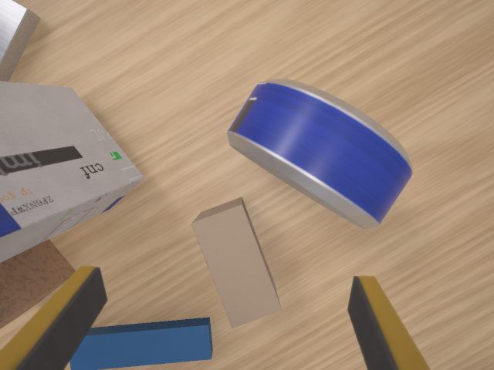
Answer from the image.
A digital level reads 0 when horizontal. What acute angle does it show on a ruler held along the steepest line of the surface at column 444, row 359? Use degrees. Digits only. 0
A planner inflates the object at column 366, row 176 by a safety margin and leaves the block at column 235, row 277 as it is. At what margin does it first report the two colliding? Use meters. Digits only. 0.022
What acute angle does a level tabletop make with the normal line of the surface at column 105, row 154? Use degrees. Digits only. 17
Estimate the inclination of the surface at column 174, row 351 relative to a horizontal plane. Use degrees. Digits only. 0
